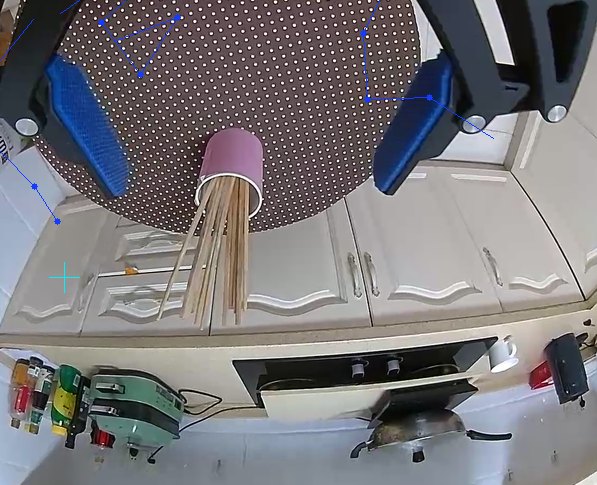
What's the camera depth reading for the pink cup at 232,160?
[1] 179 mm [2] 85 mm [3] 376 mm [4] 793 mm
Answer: 3
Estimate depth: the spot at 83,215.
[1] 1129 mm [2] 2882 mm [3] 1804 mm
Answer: 1
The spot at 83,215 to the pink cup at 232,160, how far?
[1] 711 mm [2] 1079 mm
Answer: 2
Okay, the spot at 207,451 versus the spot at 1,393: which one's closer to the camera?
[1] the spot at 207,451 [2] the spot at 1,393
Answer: 2
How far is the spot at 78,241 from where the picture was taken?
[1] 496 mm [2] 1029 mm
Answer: 2
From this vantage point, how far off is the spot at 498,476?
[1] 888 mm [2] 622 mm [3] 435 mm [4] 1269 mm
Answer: 1
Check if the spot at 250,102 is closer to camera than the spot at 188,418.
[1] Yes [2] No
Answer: 1
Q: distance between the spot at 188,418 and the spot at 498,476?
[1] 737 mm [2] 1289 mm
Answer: 2
